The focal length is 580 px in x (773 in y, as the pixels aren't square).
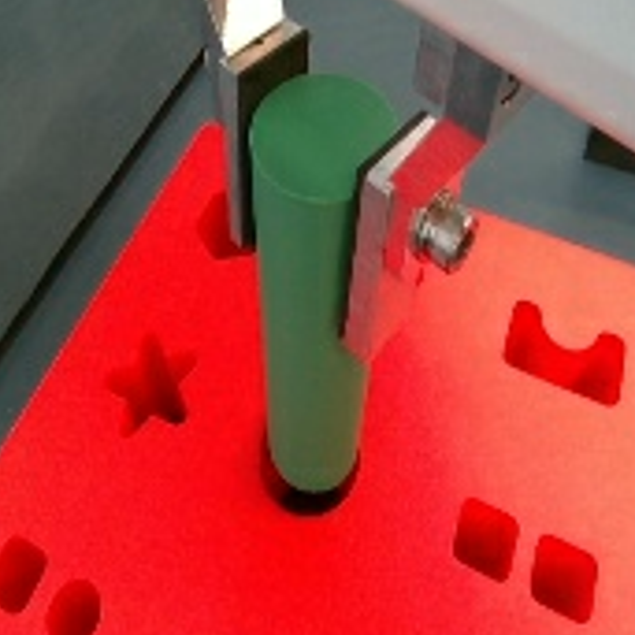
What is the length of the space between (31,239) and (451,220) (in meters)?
0.27

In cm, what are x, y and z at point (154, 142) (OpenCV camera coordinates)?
(-10.4, -8.2, 36.9)

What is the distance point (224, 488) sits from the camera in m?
0.20

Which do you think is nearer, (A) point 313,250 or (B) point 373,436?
(A) point 313,250

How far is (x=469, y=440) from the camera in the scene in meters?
0.20

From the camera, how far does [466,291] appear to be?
23.8cm

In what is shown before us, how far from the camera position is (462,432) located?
0.21 metres

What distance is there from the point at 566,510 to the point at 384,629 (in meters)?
0.07

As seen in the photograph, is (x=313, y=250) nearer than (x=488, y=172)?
Yes

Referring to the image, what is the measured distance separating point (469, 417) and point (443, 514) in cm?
3.1

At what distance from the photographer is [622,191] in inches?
13.21

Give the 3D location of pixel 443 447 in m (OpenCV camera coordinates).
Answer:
(0.044, 0.034, 0.204)

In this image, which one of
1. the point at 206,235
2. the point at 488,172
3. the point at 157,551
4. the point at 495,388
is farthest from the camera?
the point at 488,172

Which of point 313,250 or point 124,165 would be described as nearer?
point 313,250

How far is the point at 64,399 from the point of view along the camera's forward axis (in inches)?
8.54

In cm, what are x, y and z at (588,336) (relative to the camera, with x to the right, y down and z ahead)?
(10.2, 0.6, 22.6)

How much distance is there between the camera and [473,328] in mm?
229

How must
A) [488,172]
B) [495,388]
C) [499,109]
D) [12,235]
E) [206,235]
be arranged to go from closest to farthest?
[499,109] → [495,388] → [206,235] → [12,235] → [488,172]

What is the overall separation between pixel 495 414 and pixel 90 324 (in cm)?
16.0

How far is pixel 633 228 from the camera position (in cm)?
32.1

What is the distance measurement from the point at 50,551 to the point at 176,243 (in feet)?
0.36

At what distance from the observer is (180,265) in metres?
0.25

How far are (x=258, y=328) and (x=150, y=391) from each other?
0.05 metres
